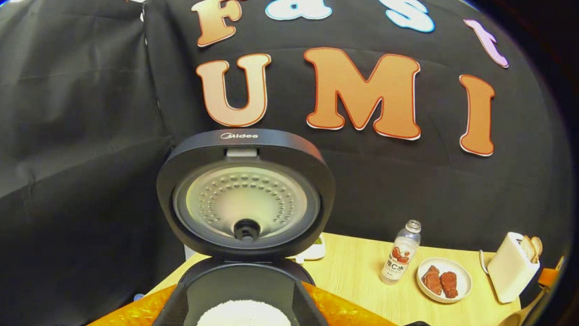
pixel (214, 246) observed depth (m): 0.336
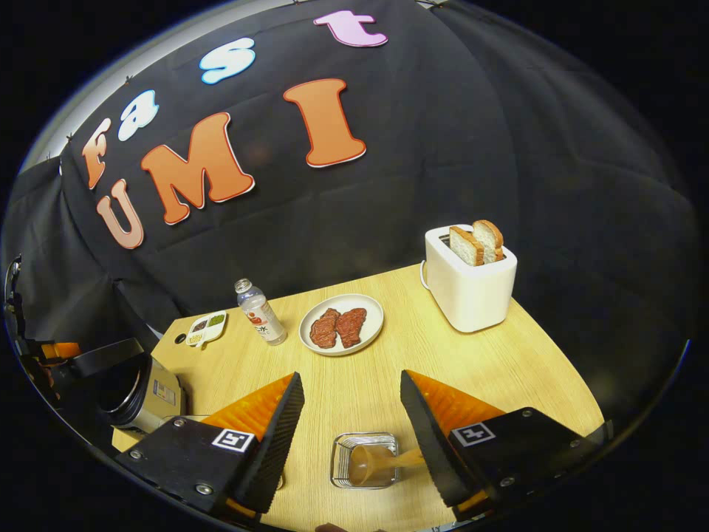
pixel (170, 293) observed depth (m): 0.780
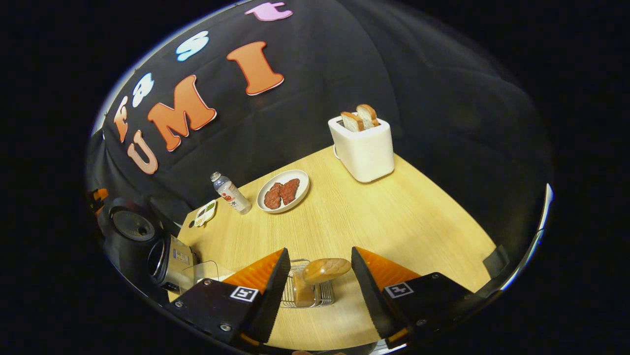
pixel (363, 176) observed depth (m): 0.397
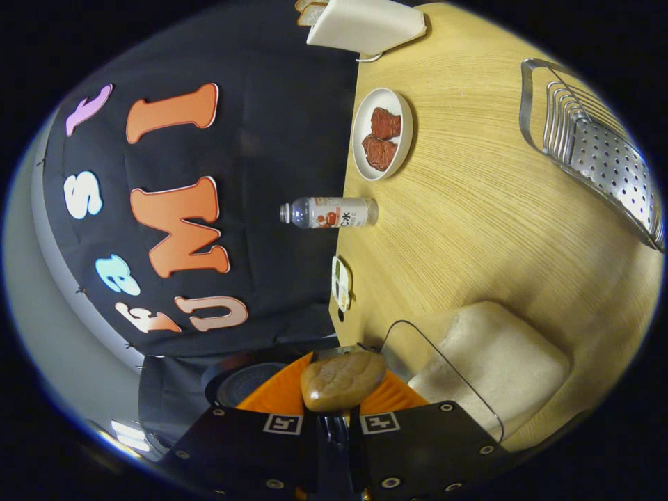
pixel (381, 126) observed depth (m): 0.336
